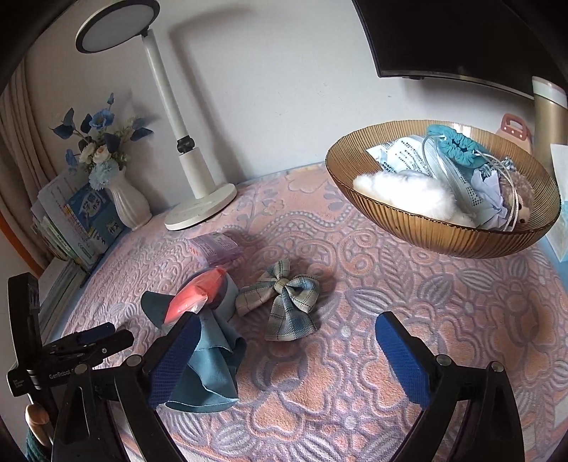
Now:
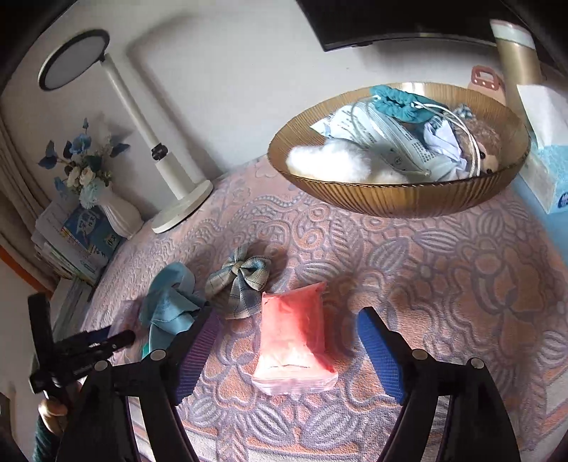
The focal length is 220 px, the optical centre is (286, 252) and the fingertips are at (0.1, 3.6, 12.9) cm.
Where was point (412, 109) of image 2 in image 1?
[472, 155]
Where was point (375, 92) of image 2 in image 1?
[441, 132]
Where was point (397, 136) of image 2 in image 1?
[454, 178]
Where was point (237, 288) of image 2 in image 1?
[281, 308]
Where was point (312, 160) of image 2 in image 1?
[399, 188]
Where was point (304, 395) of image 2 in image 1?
[359, 423]
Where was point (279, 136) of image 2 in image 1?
[336, 153]
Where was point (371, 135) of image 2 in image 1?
[430, 172]
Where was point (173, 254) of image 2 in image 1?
[190, 257]
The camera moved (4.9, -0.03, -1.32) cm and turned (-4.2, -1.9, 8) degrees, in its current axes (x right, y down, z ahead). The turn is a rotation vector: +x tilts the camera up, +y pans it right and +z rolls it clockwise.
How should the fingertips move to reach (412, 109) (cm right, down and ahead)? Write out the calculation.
Same point in image 1: (472, 155)
Lens distortion: too large to triangulate
Depth by eye ≈ 11.9 cm
Right of the camera ≈ 9.5 cm
Down from the camera ≈ -10.8 cm
From the fingertips = (right, down, depth) - fingertips = (9.5, -10.8, 11.9) - (0.1, 3.6, 12.9) = (9.4, -14.4, -1.0) cm
If I closed now, would that point be between the fingertips? no
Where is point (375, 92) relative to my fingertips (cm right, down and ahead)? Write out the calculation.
Same point in image 1: (441, 132)
Lens distortion: too large to triangulate
Depth by eye ≈ 13.0 cm
Right of the camera ≈ 7.1 cm
Down from the camera ≈ -12.7 cm
From the fingertips = (right, down, depth) - fingertips = (7.1, -12.7, 13.0) - (0.1, 3.6, 12.9) = (7.0, -16.3, 0.1) cm
If I closed now, would that point be between the fingertips? no
